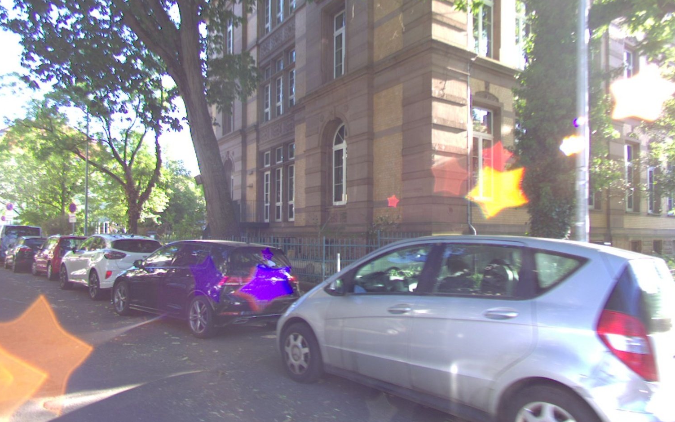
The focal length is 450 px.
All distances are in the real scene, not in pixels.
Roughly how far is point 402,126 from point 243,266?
882cm

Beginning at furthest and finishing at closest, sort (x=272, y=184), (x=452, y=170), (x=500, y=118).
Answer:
(x=272, y=184), (x=500, y=118), (x=452, y=170)

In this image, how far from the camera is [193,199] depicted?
63.5 m

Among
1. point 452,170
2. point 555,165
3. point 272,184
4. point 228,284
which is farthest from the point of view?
point 272,184

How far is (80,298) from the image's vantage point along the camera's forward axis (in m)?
10.2

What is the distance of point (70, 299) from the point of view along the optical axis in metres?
10.0

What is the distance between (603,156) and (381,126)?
23.1 ft

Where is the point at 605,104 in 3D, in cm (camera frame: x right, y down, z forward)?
(554, -213, 946)

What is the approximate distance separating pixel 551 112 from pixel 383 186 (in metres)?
6.00

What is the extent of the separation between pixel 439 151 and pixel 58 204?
3563 cm

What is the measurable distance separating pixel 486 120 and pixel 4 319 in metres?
14.7

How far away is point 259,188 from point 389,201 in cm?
1007

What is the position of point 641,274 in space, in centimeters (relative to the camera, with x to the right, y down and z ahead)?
(189, 38, 283)

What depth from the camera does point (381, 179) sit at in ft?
48.0

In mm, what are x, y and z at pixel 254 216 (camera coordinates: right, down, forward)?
(-4241, 287, 22656)

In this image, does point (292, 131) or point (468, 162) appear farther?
point (292, 131)

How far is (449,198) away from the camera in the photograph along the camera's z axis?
13019mm

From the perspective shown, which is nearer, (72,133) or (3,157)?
(72,133)

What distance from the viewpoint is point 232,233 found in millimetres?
14791

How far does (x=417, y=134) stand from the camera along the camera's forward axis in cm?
1331

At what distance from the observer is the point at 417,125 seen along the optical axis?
13300 mm

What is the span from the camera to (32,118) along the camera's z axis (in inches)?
1008

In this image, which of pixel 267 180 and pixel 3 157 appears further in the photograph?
pixel 3 157
